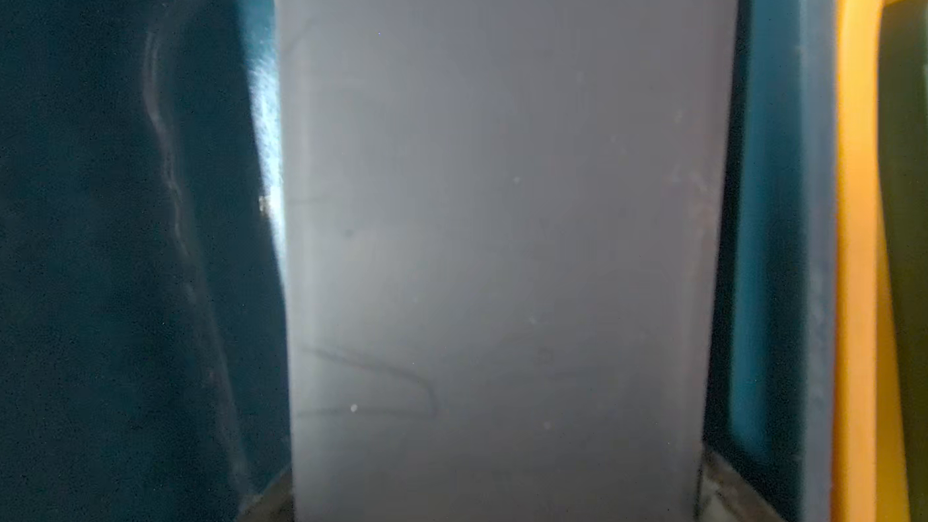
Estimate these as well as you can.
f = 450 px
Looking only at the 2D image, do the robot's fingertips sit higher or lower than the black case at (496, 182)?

lower

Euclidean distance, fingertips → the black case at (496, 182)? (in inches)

2.5in

